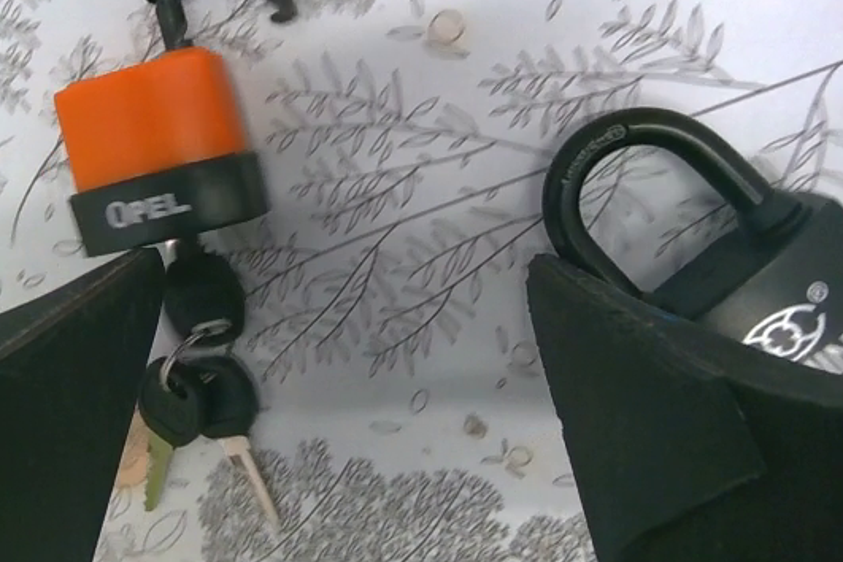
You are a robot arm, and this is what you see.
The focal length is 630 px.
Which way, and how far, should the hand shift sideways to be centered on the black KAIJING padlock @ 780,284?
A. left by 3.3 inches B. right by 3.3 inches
B

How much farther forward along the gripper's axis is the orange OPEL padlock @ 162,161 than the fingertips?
0.5 inches.

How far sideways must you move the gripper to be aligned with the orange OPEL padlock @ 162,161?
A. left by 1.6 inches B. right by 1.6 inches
A

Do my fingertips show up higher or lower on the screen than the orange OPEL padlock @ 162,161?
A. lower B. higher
A

